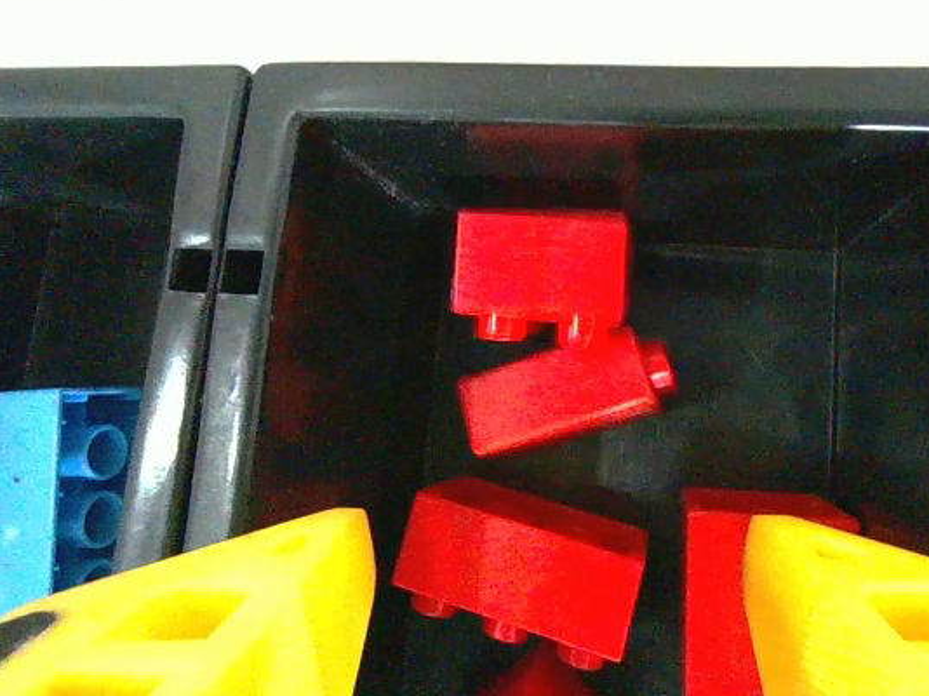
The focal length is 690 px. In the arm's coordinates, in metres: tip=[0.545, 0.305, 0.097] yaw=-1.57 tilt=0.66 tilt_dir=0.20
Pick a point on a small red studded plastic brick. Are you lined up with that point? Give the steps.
Small red studded plastic brick: pixel (548, 569)
Spot straight below the gripper: (602, 502)
Error right in the picture ≈ -0.009 m
Error up in the picture ≈ -0.011 m
Picture right, in the arm's axes = (cos(yaw), sin(yaw)) = (cos(-1.57), sin(-1.57)) = (0.001, -1.000)
Picture up, in the arm's axes = (-sin(yaw), cos(yaw)) = (1.000, 0.001)
Move = error right * picture right + error up * picture up = -0.009 * (0.001, -1.000) + (-0.011) * (1.000, 0.001) = (-0.011, 0.009) m
New position = tip + move = (0.545, 0.305) + (-0.011, 0.009) = (0.534, 0.314) m
Length of the move = sqrt((-0.011)^2 + 0.009^2) = 0.014 m
Lined up (within 0.02 m)? 0.014 < 0.02, so yes
